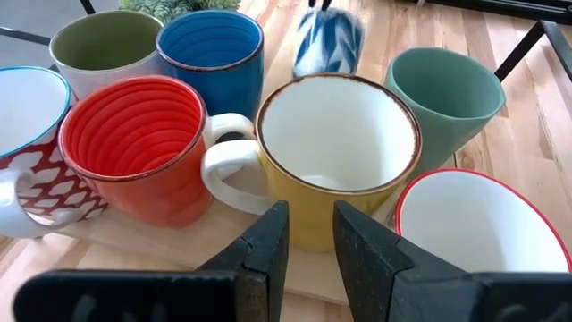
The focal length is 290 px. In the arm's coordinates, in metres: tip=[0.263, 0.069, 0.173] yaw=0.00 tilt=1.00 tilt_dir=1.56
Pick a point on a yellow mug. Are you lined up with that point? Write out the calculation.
Yellow mug: pixel (334, 150)
Where the gripper would land if lowered straight down: (295, 310)
Gap right in the picture ≈ 0.025 m
Gap up in the picture ≈ 0.087 m
Picture right, in the arm's axes = (cos(yaw), sin(yaw)) = (cos(0.00), sin(0.00)) = (1.000, 0.000)
Picture up, in the arm's axes = (-sin(yaw), cos(yaw)) = (0.000, 1.000)
Move = gap right × picture right + gap up × picture up = 0.025 × (1.000, 0.000) + 0.087 × (0.000, 1.000) = (0.025, 0.087) m
Target = tip + move = (0.263, 0.069) + (0.025, 0.087) = (0.288, 0.156) m
Length of the move = √(0.025² + 0.087²) = 0.091 m
Lined up (within 0.02 m)? 0.091 ≥ 0.02, so no
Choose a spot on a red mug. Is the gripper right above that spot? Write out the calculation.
Red mug: pixel (139, 131)
Where the gripper would land if lowered straight down: (295, 310)
Gap right in the picture ≈ -0.123 m
Gap up in the picture ≈ 0.101 m
Picture right, in the arm's axes = (cos(yaw), sin(yaw)) = (cos(0.00), sin(0.00)) = (1.000, 0.000)
Picture up, in the arm's axes = (-sin(yaw), cos(yaw)) = (0.000, 1.000)
Move = gap right × picture right + gap up × picture up = -0.123 × (1.000, 0.000) + 0.101 × (0.000, 1.000) = (-0.123, 0.101) m
Target = tip + move = (0.263, 0.069) + (-0.123, 0.101) = (0.140, 0.170) m
Length of the move = √((-0.123)² + 0.101²) = 0.159 m
Lined up (within 0.02 m)? 0.159 ≥ 0.02, so no
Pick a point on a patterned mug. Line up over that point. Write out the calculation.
Patterned mug: pixel (45, 191)
Where the gripper would land if lowered straight down: (295, 310)
Gap right in the picture ≈ -0.173 m
Gap up in the picture ≈ 0.050 m
Picture right, in the arm's axes = (cos(yaw), sin(yaw)) = (cos(0.00), sin(0.00)) = (1.000, 0.000)
Picture up, in the arm's axes = (-sin(yaw), cos(yaw)) = (0.000, 1.000)
Move = gap right × picture right + gap up × picture up = -0.173 × (1.000, 0.000) + 0.050 × (0.000, 1.000) = (-0.173, 0.050) m
Target = tip + move = (0.263, 0.069) + (-0.173, 0.050) = (0.090, 0.119) m
Length of the move = √((-0.173)² + 0.050²) = 0.180 m
Lined up already (within 0.02 m)? 0.180 ≥ 0.02, so no
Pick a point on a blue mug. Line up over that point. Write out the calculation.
Blue mug: pixel (211, 40)
Where the gripper would land if lowered straight down: (295, 310)
Gap right in the picture ≈ -0.081 m
Gap up in the picture ≈ 0.200 m
Picture right, in the arm's axes = (cos(yaw), sin(yaw)) = (cos(0.00), sin(0.00)) = (1.000, 0.000)
Picture up, in the arm's axes = (-sin(yaw), cos(yaw)) = (0.000, 1.000)
Move = gap right × picture right + gap up × picture up = -0.081 × (1.000, 0.000) + 0.200 × (0.000, 1.000) = (-0.081, 0.200) m
Target = tip + move = (0.263, 0.069) + (-0.081, 0.200) = (0.182, 0.269) m
Length of the move = √((-0.081)² + 0.200²) = 0.216 m
Lined up already (within 0.02 m)? 0.216 ≥ 0.02, so no
